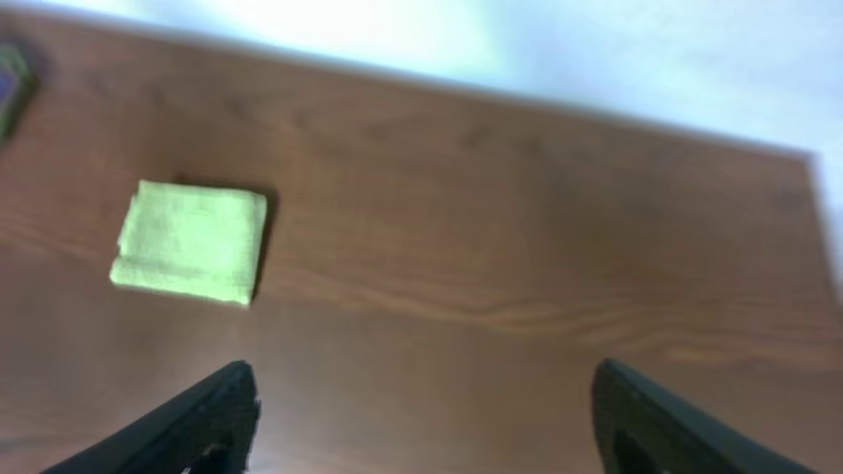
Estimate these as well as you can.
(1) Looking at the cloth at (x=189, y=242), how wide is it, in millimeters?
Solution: I'd say 160 mm.
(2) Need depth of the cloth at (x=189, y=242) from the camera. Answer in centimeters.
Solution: Roughly 49.0 cm from the viewpoint.
